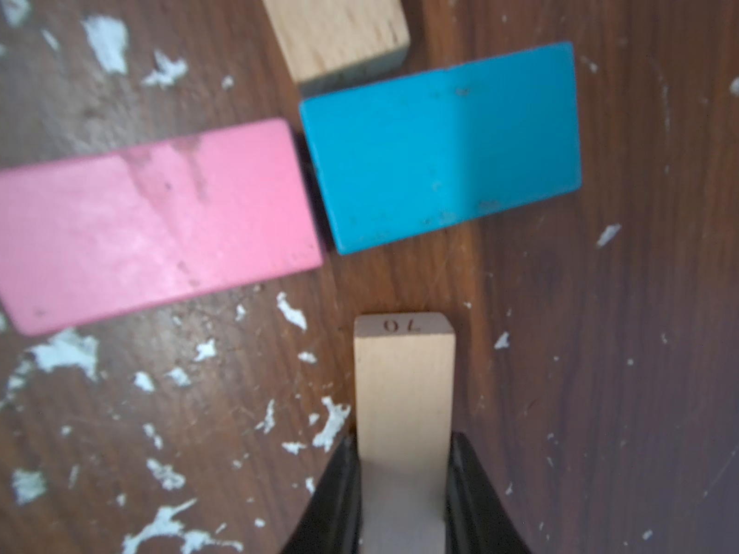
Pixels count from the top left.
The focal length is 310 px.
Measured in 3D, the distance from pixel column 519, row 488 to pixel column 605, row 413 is 3.9 cm.
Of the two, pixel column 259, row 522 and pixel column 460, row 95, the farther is pixel column 259, row 522.
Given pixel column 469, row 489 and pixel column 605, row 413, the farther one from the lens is pixel column 605, row 413.
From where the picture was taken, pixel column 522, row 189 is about 6.9 cm away.
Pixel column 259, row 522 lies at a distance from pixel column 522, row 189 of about 11.9 cm.
